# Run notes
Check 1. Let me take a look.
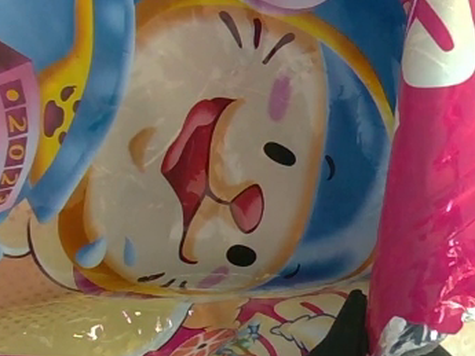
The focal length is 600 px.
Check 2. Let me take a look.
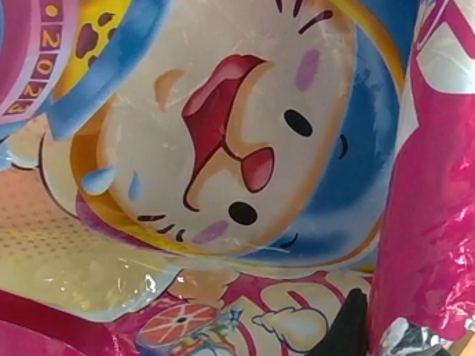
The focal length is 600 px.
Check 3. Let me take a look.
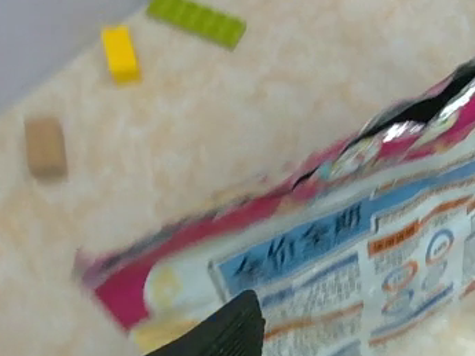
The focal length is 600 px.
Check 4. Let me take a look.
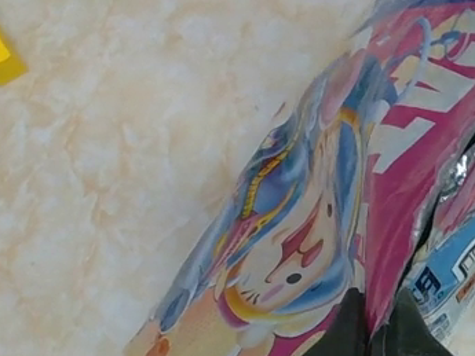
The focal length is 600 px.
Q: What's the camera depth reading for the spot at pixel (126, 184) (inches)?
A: 18.7 inches
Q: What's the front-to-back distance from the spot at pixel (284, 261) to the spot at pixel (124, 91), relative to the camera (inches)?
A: 12.0 inches
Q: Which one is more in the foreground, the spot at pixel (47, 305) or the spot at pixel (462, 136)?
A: the spot at pixel (462, 136)
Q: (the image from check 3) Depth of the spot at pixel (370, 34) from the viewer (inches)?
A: 25.1 inches
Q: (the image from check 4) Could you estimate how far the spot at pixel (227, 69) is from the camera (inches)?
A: 19.0 inches
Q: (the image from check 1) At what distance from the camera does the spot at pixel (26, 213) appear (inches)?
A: 6.2 inches
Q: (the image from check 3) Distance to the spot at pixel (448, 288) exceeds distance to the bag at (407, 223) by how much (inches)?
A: 3.7 inches
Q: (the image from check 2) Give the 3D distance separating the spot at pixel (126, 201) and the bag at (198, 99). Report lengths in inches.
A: 1.3 inches
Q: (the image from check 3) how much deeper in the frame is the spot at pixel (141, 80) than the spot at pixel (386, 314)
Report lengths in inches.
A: 10.6 inches
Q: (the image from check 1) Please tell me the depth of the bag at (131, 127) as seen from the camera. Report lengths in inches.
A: 6.1 inches
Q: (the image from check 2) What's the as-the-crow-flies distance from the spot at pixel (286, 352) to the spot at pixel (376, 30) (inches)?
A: 3.2 inches
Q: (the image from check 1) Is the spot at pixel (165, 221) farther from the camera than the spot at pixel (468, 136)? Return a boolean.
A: true
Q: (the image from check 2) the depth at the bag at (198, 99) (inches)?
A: 6.1 inches
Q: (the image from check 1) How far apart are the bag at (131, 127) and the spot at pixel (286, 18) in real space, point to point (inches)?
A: 1.8 inches
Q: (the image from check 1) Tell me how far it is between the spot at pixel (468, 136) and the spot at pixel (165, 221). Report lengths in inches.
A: 3.5 inches
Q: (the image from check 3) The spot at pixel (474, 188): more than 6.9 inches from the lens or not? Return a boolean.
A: true
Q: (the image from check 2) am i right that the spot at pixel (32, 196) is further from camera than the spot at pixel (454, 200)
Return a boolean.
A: true
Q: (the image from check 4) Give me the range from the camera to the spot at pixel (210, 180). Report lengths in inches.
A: 18.2 inches
